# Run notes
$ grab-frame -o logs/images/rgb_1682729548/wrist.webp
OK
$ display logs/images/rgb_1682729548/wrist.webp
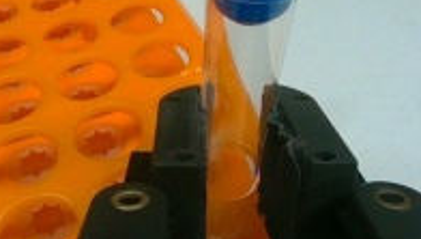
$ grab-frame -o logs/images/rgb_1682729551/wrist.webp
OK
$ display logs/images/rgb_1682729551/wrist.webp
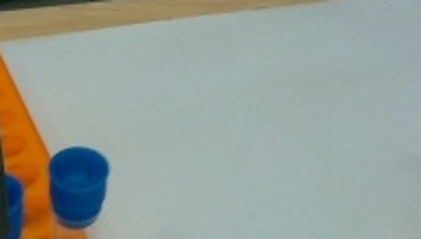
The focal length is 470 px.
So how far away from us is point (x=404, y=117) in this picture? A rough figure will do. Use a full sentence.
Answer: Point (x=404, y=117) appears at a camera distance of 394 millimeters.
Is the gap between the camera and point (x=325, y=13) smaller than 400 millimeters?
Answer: Nope
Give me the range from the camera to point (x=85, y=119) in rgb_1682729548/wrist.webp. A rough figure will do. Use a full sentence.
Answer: Point (x=85, y=119) in rgb_1682729548/wrist.webp lies at roughly 124 millimeters from the camera.
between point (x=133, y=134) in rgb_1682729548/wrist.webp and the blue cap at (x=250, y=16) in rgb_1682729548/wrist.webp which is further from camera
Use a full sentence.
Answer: Checking point (x=133, y=134) in rgb_1682729548/wrist.webp against the blue cap at (x=250, y=16) in rgb_1682729548/wrist.webp, the farther from the camera turns out to be point (x=133, y=134) in rgb_1682729548/wrist.webp.
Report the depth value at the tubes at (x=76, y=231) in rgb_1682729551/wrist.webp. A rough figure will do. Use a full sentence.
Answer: The tubes at (x=76, y=231) in rgb_1682729551/wrist.webp sits 131 millimeters from the camera.
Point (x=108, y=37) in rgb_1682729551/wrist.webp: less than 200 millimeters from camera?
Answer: Nope
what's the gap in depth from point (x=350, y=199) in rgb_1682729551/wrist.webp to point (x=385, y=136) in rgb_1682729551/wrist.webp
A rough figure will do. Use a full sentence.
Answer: From the camera, point (x=385, y=136) in rgb_1682729551/wrist.webp is more distant than point (x=350, y=199) in rgb_1682729551/wrist.webp by 64 millimeters.
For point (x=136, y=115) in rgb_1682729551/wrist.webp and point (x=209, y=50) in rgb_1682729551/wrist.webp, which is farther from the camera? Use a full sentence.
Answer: Between point (x=209, y=50) in rgb_1682729551/wrist.webp and point (x=136, y=115) in rgb_1682729551/wrist.webp, the one that lies farther from the camera is point (x=209, y=50) in rgb_1682729551/wrist.webp.
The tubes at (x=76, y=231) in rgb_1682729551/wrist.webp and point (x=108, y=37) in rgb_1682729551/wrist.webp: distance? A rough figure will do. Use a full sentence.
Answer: The vector from the tubes at (x=76, y=231) in rgb_1682729551/wrist.webp to point (x=108, y=37) in rgb_1682729551/wrist.webp has a length of 308 millimeters.
